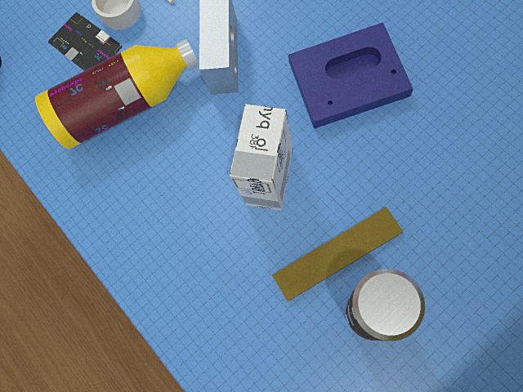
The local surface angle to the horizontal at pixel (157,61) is 35°.
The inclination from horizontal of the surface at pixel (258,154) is 0°.
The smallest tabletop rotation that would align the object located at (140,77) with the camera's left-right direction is 27°.
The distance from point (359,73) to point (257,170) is 19.1 centimeters.
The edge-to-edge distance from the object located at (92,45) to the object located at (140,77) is 3.0 centimeters.
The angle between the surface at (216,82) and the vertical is 0°.
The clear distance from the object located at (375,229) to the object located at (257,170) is 5.5 centimeters.
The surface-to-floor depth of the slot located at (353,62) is 1.6 centimeters.
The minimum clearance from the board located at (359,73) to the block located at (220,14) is 6.1 centimeters.
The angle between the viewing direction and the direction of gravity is 17°.
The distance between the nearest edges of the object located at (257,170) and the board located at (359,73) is 3.3 centimeters.
